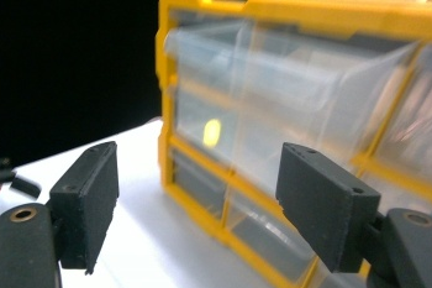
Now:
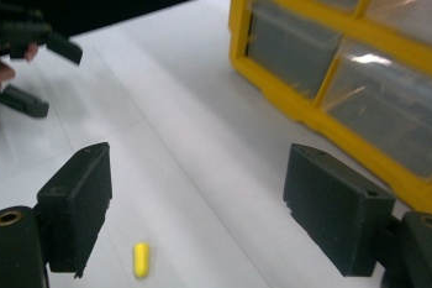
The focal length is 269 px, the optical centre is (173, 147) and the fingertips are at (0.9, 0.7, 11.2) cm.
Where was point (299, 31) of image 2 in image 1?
[202, 176]
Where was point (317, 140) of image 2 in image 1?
[226, 252]
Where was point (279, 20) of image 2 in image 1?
[189, 166]
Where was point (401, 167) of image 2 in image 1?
[280, 275]
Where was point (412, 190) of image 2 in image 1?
out of view
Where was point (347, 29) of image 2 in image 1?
[228, 180]
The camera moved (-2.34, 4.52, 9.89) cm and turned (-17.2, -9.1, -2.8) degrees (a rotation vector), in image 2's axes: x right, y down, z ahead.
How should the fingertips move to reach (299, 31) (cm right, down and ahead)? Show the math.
In image 1: (202, 176)
Lens distortion: small
Without the rotation = (202, 176) rotated by (17.2, 9.1, 2.8) degrees = (248, 97)
Shift in y = 97 - 31 = 66 px
Pixels from centre = 97 - 147 = -50 px
Depth = (focal length * move down - pixels from centre * move ahead) / shift = (269 * 4.52 - (-50) * 9.89) / 66 = (1215.88 - (-494.5)) / 66 = 1710.38 / 66 = 25.9 cm
Right of the camera = (x - centre x) * depth / focal length = (299 - 173) * 25.9 / 269 = 12.1 cm
Down from the camera = (y - centre y) * depth / focal length = (31 - 147) * 25.9 / 269 = -11.2 cm
Offset = (right, down, depth) - fingertips = (12.1, -11.2, 25.9) - (0.9, 0.7, 11.2) = (11.2, -11.9, 14.7) cm
Would closing now pinch that exact spot? no
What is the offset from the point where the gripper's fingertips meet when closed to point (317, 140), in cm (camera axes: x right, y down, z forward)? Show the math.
In image 1: (226, 252)
Lens distortion: small
Without the rotation = (226, 252) rotated by (17.2, 9.1, 2.8) degrees = (264, 172)
Shift in x = 264 - 317 = -53 px
Pixels from centre = 264 - 173 = 91 px
Depth = (focal length * move right - pixels from centre * move ahead) / shift = (269 * (-2.34) - 91 * 9.89) / (-53) = (-629.46 - 899.99) / (-53) = -1529.45 / (-53) = 28.9 cm
Right of the camera = (x - centre x) * depth / focal length = (317 - 173) * 28.9 / 269 = 15.5 cm
Down from the camera = (y - centre y) * depth / focal length = (140 - 147) * 28.9 / 269 = -0.8 cm
Offset = (right, down, depth) - fingertips = (15.5, -0.8, 28.9) - (0.9, 0.7, 11.2) = (14.6, -1.5, 17.7) cm
Would closing now pinch that exact spot? no
